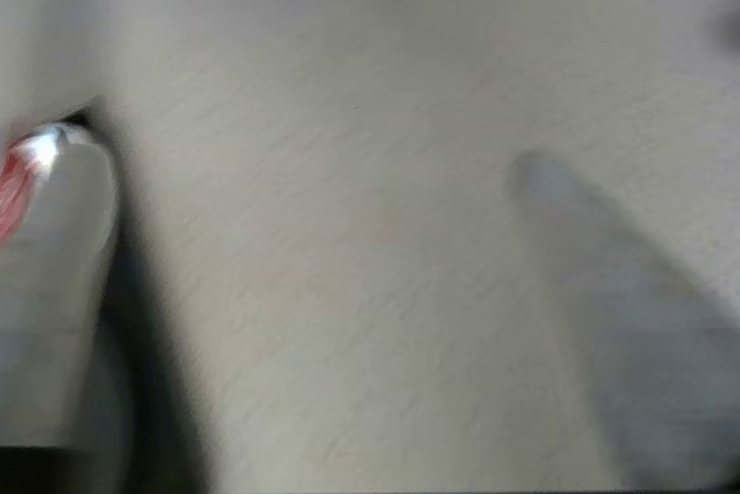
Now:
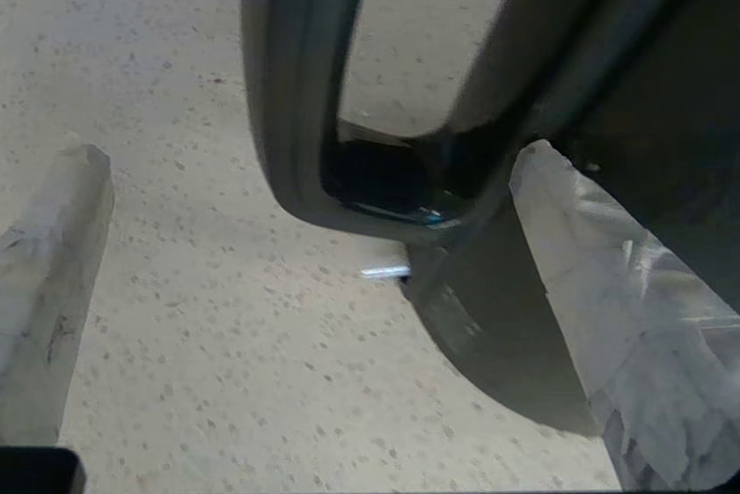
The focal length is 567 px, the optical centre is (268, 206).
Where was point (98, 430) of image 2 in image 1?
[569, 163]
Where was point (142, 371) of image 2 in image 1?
[606, 133]
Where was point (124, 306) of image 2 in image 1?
[593, 89]
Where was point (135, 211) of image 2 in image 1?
[603, 26]
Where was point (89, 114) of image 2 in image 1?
out of view
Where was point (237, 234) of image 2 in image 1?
[693, 54]
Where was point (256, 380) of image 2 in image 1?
[702, 156]
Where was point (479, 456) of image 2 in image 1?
out of view
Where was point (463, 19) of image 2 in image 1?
out of view
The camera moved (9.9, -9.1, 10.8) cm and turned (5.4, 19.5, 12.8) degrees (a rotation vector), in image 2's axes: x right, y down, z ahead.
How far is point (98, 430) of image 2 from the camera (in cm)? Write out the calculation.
Match in image 1: (569, 163)
Lens distortion: small
Corrected for the turn = (569, 163) rotated by (-5.4, -19.5, -12.8) degrees = (344, 180)
Disparity in y = 180 − 430 = -250 px
Pixels from centre = 180 − 206 = -26 px
Depth = (focal length × move down − pixels from centre × move ahead) ÷ disparity = (567 × (-9.1) − (-26) × 10.8) ÷ (-250) = (-5159.7 − (-280.8)) ÷ (-250) = -4878.9 ÷ (-250) = 19.5 cm
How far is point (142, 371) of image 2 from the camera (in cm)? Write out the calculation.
Match in image 1: (606, 133)
Lens distortion: small
Corrected for the turn = (606, 133) rotated by (-5.4, -19.5, -12.8) degrees = (365, 149)
Disparity in x = 365 − 142 = 223 px
Pixels from centre = 365 − 268 = 97 px
Depth = (focal length × move right − pixels from centre × move ahead) ÷ disparity = (567 × 9.9 − 97 × 10.8) ÷ 223 = (5613.3 − 1047.6) ÷ 223 = 4565.7 ÷ 223 = 20.5 cm
